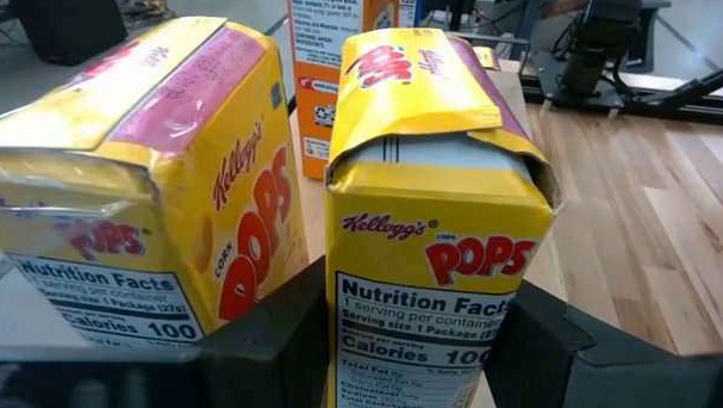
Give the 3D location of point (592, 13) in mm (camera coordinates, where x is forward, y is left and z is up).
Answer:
(552, -338, 278)

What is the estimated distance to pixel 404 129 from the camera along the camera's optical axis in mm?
60

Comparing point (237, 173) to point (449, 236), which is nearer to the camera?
point (449, 236)

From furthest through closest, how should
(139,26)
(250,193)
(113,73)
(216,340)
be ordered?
(139,26)
(250,193)
(113,73)
(216,340)

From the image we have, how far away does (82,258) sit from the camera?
76 mm

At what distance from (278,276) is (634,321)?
364 mm

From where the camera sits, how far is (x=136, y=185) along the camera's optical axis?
0.066 meters

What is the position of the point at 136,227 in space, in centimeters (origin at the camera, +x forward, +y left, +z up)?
(7.0, 4.0, -0.4)

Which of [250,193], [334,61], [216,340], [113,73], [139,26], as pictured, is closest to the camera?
[216,340]

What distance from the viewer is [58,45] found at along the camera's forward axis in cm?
266.5

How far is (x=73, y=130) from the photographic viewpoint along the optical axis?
69mm

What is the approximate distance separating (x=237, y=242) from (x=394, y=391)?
0.054 meters

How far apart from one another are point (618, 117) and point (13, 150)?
30.12 inches

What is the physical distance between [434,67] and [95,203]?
2.63 inches

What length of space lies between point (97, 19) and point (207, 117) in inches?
142.79

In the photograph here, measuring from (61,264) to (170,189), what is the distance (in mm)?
32

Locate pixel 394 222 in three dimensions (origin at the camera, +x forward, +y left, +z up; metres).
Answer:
(0.062, -0.005, -0.003)

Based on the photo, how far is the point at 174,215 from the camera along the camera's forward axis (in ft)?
0.237

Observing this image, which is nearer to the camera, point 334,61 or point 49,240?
point 49,240

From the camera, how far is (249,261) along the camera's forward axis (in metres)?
0.110

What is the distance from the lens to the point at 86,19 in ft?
9.109

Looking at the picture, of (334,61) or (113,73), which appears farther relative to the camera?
(334,61)

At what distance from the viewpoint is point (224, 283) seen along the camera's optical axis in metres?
0.096
